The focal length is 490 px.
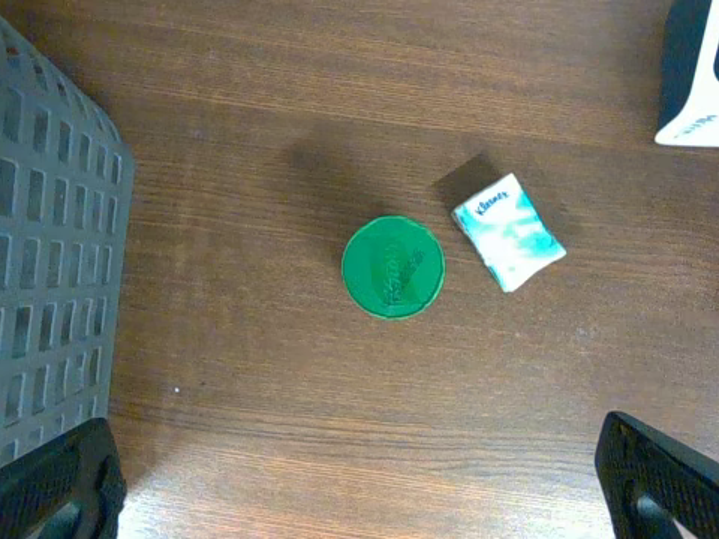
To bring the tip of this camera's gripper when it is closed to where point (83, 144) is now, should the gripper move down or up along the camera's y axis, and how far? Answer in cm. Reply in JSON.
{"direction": "up", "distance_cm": 11.5}

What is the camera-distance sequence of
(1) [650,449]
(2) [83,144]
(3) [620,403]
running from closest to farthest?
(1) [650,449] → (2) [83,144] → (3) [620,403]

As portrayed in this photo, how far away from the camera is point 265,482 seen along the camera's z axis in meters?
0.393

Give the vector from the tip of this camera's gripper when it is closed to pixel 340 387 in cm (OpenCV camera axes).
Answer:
(-1.5, 6.1, 29.7)

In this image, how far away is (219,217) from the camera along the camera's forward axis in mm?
400

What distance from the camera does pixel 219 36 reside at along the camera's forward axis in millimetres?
404

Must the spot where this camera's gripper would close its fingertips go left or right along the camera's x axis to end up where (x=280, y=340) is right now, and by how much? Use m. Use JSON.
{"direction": "left", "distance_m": 0.063}

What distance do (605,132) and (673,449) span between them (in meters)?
0.373

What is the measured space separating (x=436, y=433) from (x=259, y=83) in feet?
1.051

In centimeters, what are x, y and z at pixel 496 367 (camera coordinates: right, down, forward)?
(10.9, 7.9, 38.8)

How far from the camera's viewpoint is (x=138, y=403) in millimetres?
398

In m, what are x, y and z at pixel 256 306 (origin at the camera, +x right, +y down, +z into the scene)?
(-0.084, 0.030, 0.397)

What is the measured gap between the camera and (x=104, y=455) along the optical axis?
0.301 feet

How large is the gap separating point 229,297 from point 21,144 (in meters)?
0.185

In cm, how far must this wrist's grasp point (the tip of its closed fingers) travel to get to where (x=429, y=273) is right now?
22.1

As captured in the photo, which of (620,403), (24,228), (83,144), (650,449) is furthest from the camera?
(620,403)

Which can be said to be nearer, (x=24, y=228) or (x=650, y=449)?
(x=650, y=449)

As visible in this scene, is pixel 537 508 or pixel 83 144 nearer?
pixel 83 144

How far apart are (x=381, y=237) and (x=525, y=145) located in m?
0.166

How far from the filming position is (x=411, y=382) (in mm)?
391

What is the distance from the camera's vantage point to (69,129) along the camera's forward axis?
29.6 centimetres

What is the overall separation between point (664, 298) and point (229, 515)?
39.1 cm

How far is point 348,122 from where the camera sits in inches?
15.68

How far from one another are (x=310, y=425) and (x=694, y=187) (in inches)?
14.30

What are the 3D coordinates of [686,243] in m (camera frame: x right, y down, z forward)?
(0.262, -0.021, 0.385)

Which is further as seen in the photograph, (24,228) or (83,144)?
(83,144)

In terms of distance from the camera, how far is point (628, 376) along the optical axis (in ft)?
1.260
